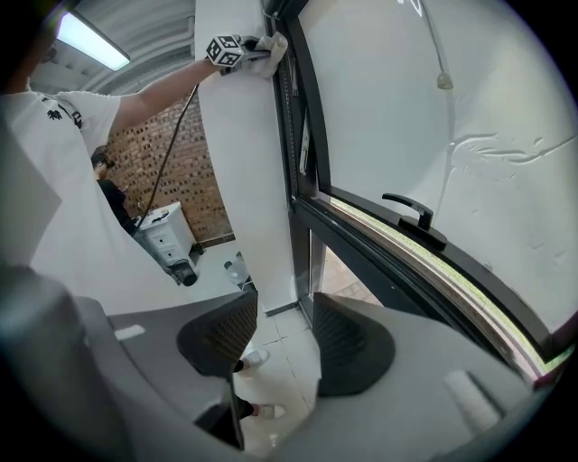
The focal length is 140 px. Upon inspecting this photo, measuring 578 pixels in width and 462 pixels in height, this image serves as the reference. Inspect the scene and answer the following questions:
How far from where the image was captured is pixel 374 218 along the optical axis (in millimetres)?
302

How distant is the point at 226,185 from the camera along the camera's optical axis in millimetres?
475

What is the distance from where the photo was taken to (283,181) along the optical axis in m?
0.53

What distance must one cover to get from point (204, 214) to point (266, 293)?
131.6cm

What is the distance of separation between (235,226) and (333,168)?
0.46 meters

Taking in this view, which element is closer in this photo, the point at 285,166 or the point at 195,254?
the point at 285,166

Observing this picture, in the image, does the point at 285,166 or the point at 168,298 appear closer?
the point at 285,166

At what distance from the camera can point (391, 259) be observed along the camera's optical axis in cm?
18.6

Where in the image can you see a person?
[110, 189]

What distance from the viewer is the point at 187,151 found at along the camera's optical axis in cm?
120.2

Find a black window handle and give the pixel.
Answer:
[423, 217]

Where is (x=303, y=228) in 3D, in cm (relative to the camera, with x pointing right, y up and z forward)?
(8.1, -0.7, 63.7)

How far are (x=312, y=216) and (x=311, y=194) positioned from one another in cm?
14.9

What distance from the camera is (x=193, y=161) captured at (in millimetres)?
1274

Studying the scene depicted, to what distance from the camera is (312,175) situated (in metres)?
0.49

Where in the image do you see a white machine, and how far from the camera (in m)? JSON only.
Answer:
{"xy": [163, 237], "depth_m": 1.133}

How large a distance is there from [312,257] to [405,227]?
557 mm

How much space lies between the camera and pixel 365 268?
0.801 ft

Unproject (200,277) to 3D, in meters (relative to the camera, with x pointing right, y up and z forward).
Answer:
(-0.966, -0.569, 1.341)

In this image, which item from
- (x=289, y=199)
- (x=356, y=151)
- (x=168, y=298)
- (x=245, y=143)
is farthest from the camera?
(x=168, y=298)
